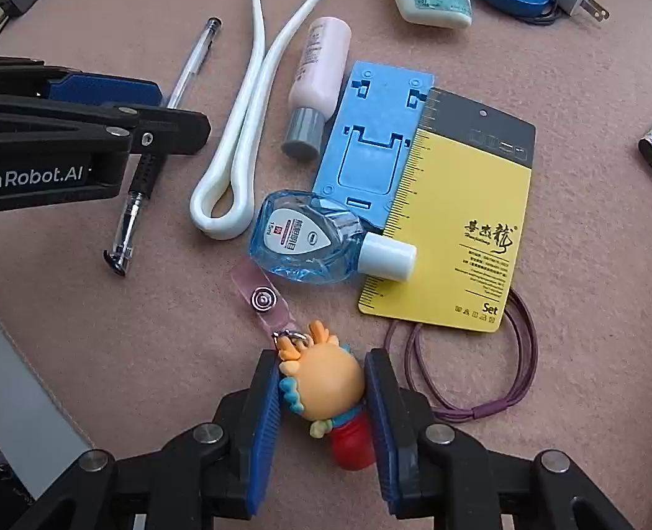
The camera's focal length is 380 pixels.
Is the pink strap at [262, 298] more in the foreground than the orange cartoon doll keychain at [321, 378]? nope
Estimate the distance from the camera to the pen at [190, 68]. (Unit: meters) Digits only. 0.170
The surface at [94, 181] is it farther from camera than the surface at [169, 295]? nope
Which is the more distant of the surface at [485, 278] and the surface at [425, 67]? surface at [425, 67]
Measure how far the orange cartoon doll keychain at [321, 378] and the pink strap at [262, 298] are from each other. (Unit: meters) Digits only. 0.042
If you stretched a string from the pen at [190, 68] straight to the surface at [346, 354], how long would it be (meters)? Digits only. 0.159
Guess how far the surface at [346, 354] is from the lens. (Unit: meters) Digits only. 0.115
